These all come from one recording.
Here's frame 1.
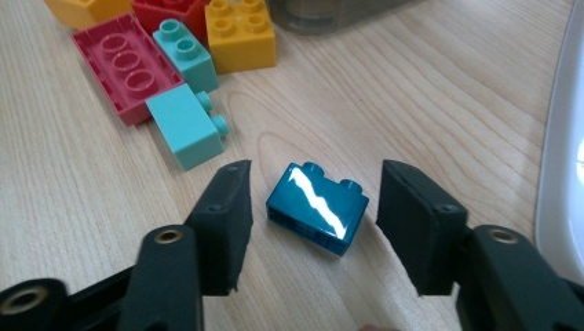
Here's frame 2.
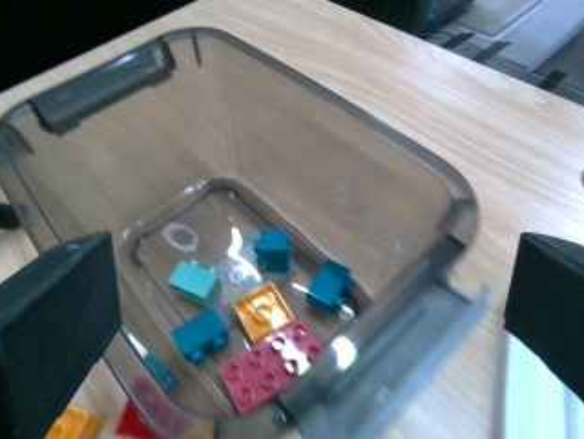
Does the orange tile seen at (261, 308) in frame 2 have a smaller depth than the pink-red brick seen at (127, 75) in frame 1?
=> No
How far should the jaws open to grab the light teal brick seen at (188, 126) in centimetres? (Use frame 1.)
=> 2.0
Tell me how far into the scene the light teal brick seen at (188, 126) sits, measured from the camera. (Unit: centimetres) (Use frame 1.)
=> 11.9
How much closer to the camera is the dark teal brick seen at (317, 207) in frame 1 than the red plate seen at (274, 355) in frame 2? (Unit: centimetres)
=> 15.8
